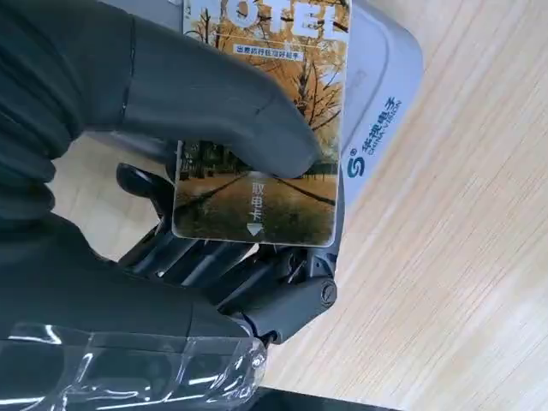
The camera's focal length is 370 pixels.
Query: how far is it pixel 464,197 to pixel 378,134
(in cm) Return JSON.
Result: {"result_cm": 8.5}
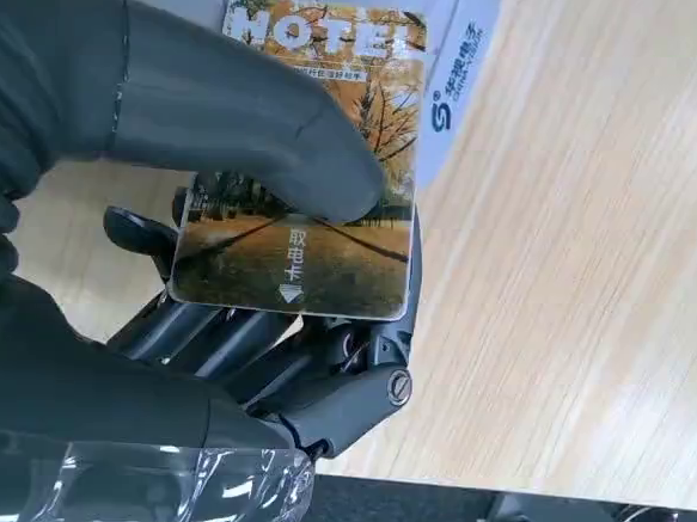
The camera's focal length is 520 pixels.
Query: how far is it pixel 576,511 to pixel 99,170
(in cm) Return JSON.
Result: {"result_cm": 143.5}
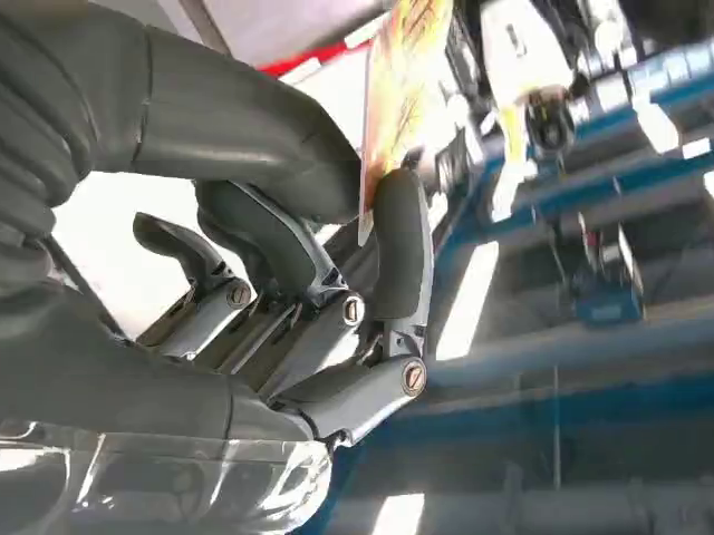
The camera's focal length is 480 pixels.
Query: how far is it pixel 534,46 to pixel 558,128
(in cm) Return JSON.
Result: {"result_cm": 38.8}
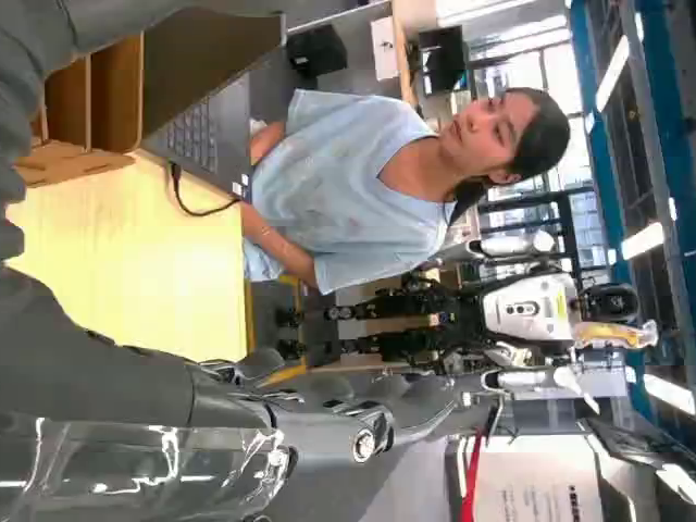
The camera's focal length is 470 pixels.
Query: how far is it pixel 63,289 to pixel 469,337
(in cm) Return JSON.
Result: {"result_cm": 193.1}
